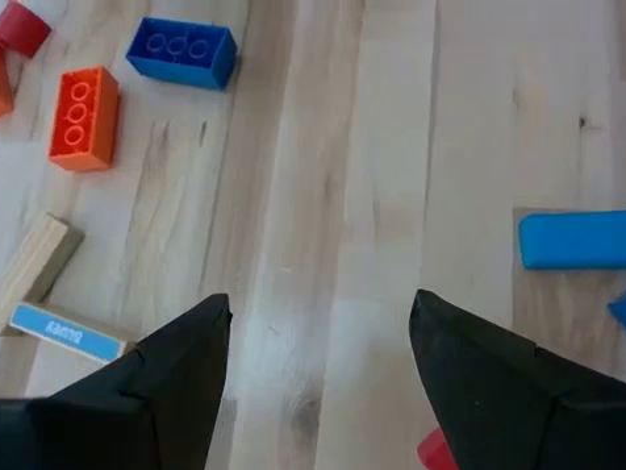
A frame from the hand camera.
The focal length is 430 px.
Left/right offset of the blue bar at pixel <605, 240> with respect to the end effector (meters)? Format: JSON Positive means right.
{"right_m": 0.138}
how far forward along the gripper's axis is the blue bar at pixel <605, 240> relative to the finger tips
Report lengths in meters. Format: JSON
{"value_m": 0.085}
